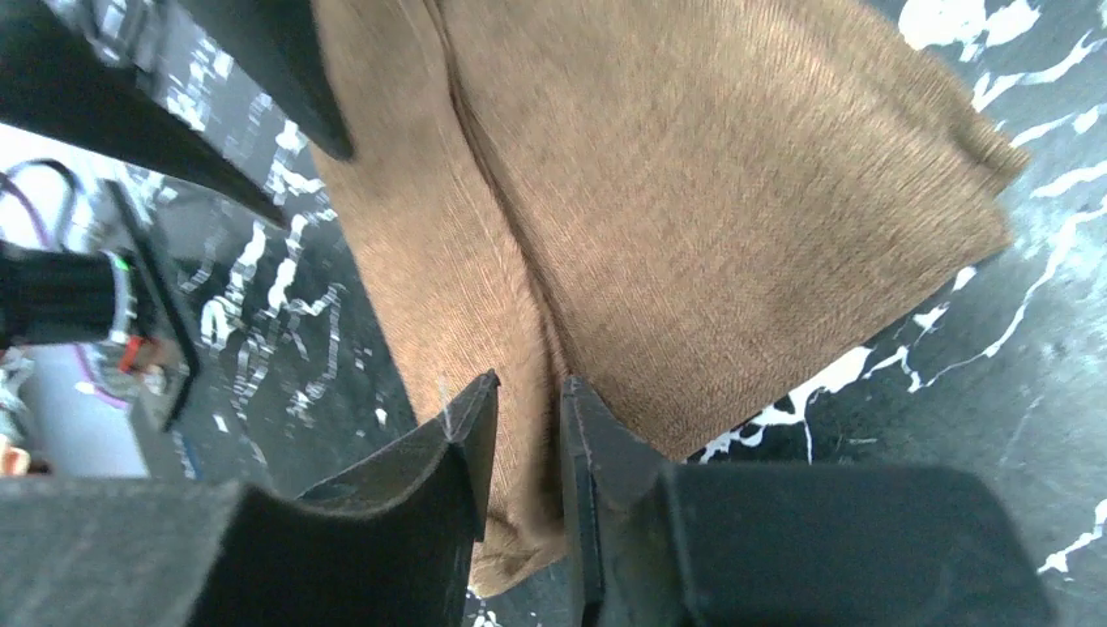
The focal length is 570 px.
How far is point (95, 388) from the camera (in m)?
0.448
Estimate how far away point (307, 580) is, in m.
0.049
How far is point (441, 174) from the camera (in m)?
0.191
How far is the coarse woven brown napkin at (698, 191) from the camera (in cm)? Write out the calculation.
Actual size ≈ 18.5 cm
Endpoints: (376, 309), (963, 94)
Size in pixels = √((963 − 376)² + (309 − 94)²) = 625 px
Depth = focal length × actual size / size in pixels = 570 × 18.5 / 625 = 16.9 cm
